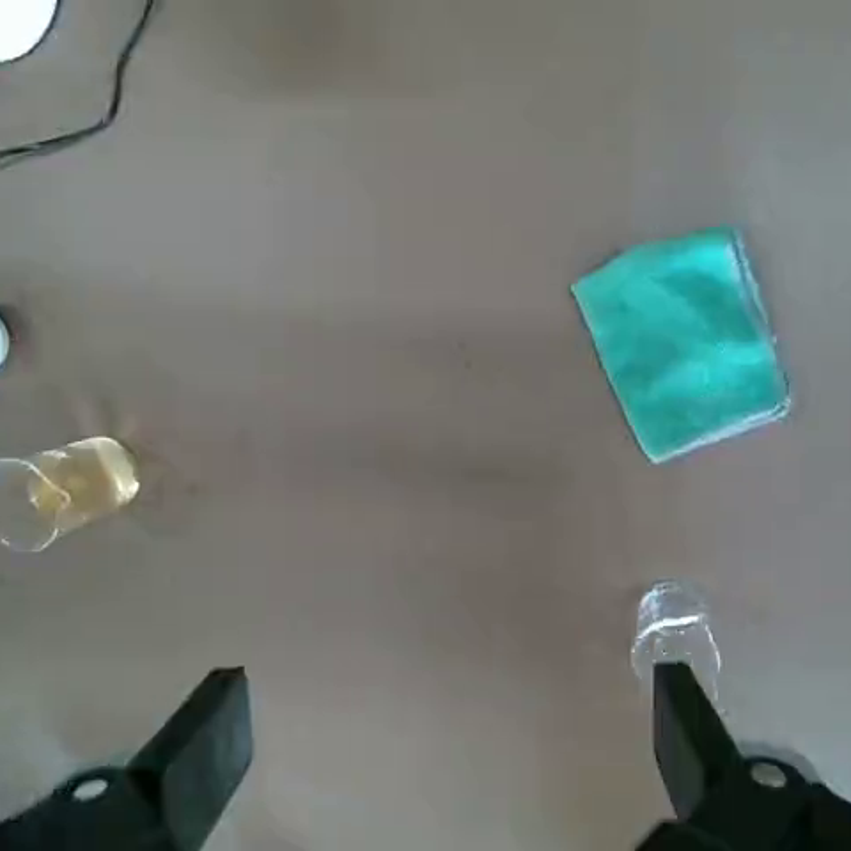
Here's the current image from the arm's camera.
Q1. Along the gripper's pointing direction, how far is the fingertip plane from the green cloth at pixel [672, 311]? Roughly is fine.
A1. 33 centimetres along the approach axis.

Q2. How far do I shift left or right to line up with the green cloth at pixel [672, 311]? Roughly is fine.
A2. It's 13 centimetres right.

